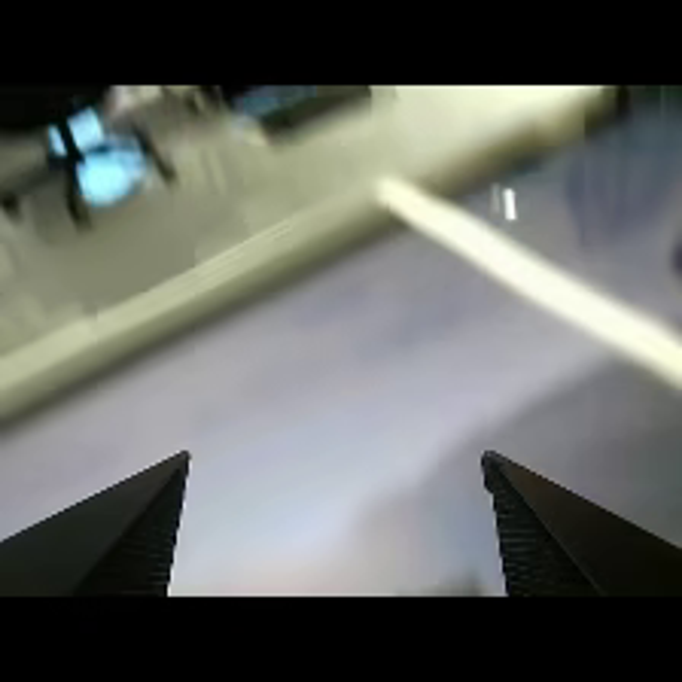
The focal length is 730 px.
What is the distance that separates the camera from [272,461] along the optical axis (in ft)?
2.272

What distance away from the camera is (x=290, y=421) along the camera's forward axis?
2.364 feet

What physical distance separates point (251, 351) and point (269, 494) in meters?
0.196

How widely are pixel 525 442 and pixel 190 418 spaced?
336 millimetres

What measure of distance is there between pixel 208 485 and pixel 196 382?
5.73 inches

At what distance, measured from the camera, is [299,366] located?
77.3cm

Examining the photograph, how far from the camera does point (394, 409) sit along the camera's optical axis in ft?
2.286

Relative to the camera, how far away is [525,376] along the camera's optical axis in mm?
684

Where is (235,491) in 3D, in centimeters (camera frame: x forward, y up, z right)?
(67.8, -12.9, -7.6)

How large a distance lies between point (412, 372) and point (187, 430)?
236 millimetres

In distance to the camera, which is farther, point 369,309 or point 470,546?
point 369,309

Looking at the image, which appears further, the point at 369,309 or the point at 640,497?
the point at 369,309

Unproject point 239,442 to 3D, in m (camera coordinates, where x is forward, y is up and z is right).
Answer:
(0.718, -0.089, -0.077)

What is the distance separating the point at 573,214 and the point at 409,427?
34.4 cm

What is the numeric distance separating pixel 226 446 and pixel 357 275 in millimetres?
265

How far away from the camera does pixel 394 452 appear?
0.661 metres

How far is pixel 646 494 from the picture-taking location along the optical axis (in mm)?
569

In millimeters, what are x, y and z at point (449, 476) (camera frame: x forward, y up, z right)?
(635, -107, 114)

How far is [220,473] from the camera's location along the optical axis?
69.7cm

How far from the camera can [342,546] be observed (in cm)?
61.6
